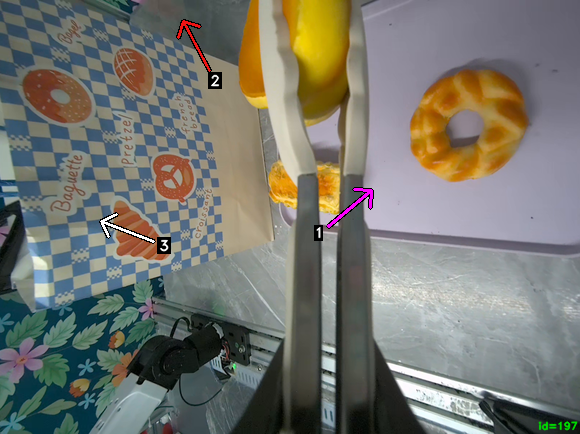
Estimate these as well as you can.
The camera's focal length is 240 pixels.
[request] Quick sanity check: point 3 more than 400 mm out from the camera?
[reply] Nope.
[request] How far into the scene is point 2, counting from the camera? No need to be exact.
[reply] 547 mm.
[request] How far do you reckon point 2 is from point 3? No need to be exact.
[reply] It's about 492 mm.
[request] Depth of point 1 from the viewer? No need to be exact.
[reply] About 311 mm from the camera.
